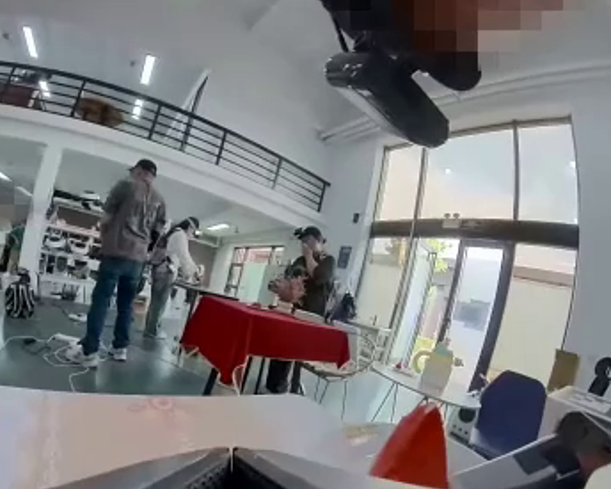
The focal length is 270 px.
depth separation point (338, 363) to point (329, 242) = 416 cm
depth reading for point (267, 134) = 550 cm
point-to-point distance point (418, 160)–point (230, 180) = 339 cm
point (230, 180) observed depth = 454 cm
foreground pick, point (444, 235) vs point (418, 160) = point (444, 235)
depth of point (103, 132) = 325 cm
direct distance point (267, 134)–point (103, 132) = 308 cm
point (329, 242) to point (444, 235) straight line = 217 cm
